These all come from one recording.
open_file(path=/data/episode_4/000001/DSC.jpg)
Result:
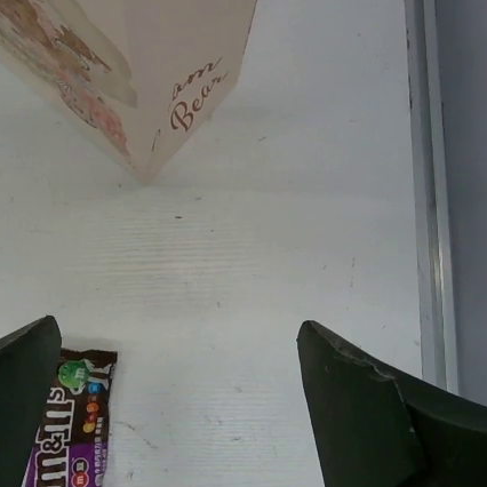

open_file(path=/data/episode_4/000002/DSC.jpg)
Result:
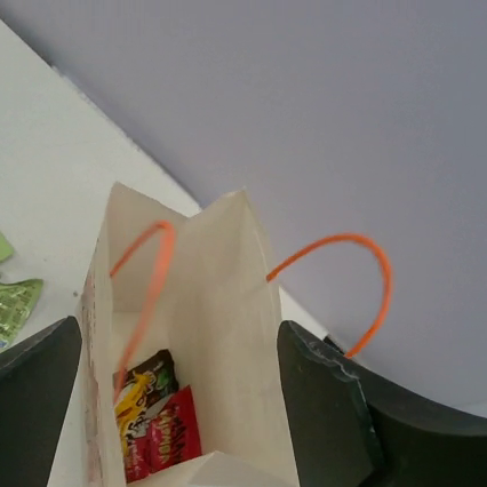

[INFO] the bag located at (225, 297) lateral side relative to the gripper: Right
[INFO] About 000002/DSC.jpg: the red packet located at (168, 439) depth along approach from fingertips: 9 centimetres
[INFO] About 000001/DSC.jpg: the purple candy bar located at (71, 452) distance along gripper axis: 2 centimetres
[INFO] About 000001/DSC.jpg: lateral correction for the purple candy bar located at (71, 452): Left by 8 centimetres
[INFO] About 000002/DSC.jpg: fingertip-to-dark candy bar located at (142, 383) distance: 36 centimetres
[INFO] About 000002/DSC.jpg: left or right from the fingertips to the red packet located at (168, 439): Left
